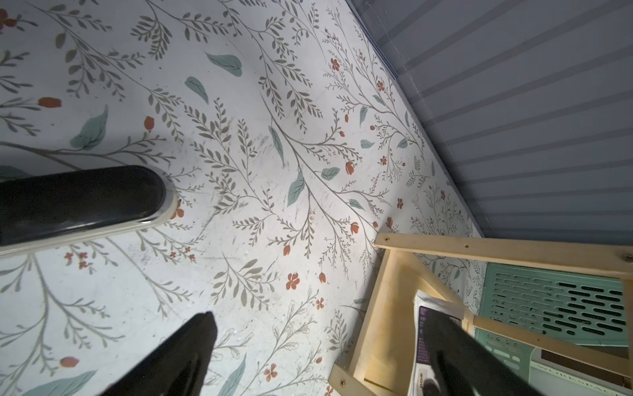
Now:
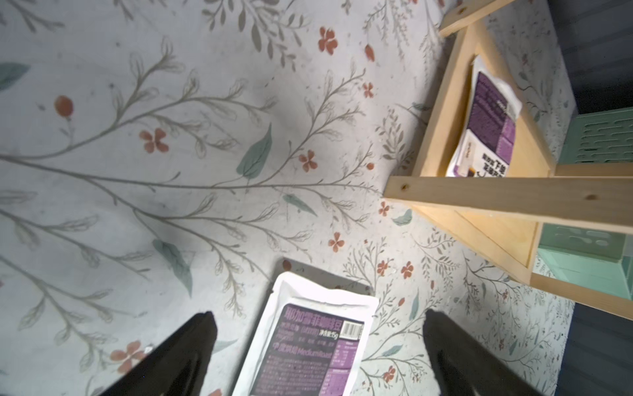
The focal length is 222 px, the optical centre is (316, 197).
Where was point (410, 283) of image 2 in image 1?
out of view
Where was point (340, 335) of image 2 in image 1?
out of view
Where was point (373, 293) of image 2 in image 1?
out of view
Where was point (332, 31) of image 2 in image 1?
[296, 273]
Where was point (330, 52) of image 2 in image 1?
[294, 287]
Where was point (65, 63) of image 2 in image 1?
[120, 359]
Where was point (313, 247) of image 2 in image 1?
out of view
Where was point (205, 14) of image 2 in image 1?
[213, 295]
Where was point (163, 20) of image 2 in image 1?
[186, 309]
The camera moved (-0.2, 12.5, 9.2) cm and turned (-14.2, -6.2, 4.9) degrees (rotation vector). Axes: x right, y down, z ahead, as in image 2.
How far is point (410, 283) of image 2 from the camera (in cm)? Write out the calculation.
In image 1: out of view, so can't triangulate
Depth ~ 22.0 cm
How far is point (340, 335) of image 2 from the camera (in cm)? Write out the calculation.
In image 1: out of view, so can't triangulate
Depth ~ 16.6 cm
